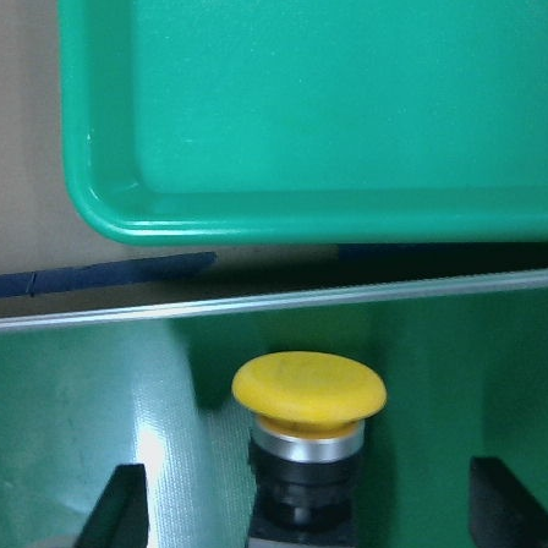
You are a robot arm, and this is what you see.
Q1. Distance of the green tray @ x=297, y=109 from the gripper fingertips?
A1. About 13.9 centimeters.

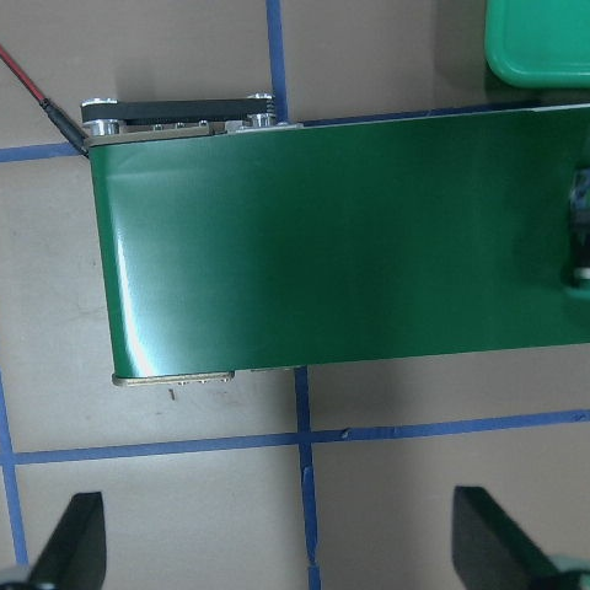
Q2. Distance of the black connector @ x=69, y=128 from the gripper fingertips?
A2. About 33.7 centimeters.

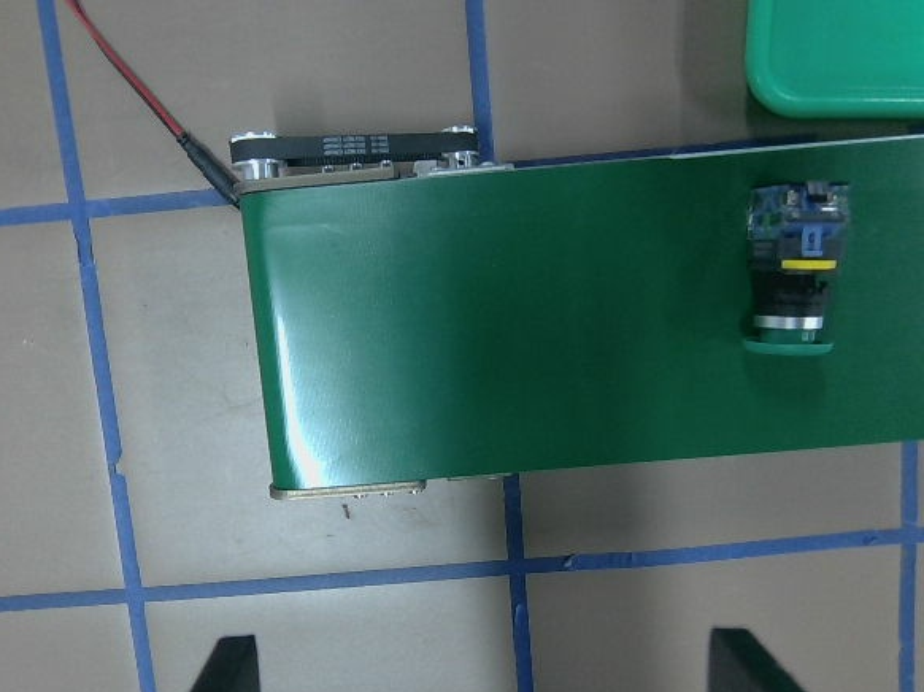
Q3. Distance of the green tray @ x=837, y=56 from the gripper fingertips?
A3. About 40.7 centimeters.

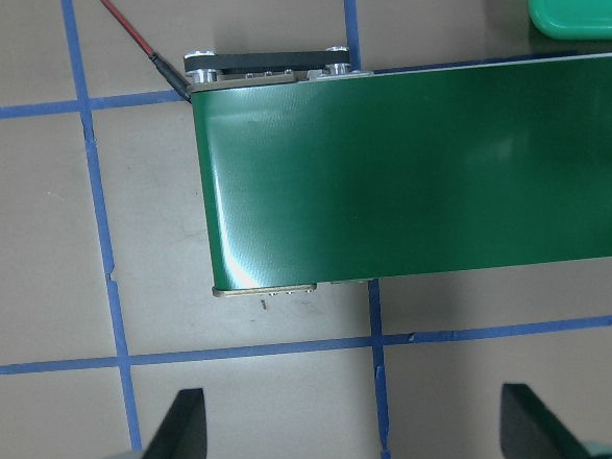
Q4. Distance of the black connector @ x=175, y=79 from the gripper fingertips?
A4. About 33.6 centimeters.

